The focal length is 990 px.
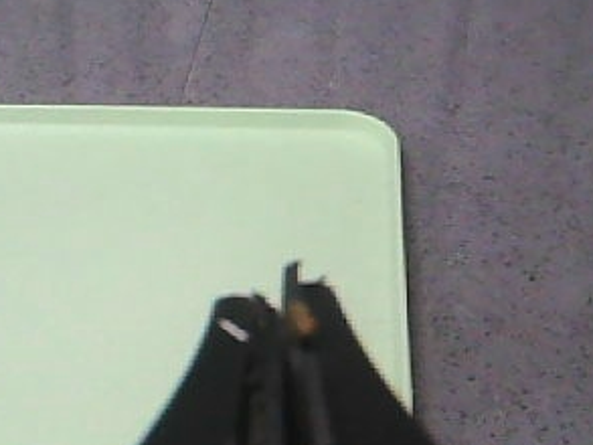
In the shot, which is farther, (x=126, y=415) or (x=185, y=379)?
(x=126, y=415)

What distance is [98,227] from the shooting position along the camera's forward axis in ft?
1.602

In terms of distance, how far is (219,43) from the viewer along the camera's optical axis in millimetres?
653

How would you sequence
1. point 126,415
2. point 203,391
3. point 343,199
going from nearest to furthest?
point 203,391 → point 126,415 → point 343,199

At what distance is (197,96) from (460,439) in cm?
28.2

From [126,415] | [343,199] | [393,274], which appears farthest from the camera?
[343,199]

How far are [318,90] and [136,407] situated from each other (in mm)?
262

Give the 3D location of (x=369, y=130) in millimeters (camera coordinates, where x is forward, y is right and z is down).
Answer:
(551, 40, -51)

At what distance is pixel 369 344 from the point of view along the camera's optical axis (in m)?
0.431

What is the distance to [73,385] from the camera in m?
0.412

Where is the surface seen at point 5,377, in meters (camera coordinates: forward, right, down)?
(0.414, -0.119, 0.062)

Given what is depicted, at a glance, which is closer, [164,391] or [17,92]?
[164,391]

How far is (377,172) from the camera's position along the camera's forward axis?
0.527 metres

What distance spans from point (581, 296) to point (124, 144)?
24.9 centimetres

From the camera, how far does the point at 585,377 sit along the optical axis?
16.55 inches

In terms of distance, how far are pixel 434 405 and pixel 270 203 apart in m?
0.143

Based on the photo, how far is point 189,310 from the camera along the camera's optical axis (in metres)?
0.446

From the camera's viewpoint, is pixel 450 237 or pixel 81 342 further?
pixel 450 237

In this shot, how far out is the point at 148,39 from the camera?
66.1 cm

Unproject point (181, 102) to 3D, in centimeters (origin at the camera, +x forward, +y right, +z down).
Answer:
(59.1, -6.9, -7.2)

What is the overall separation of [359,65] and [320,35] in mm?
49

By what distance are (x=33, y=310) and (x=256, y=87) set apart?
8.68 inches

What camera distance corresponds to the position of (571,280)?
466 millimetres
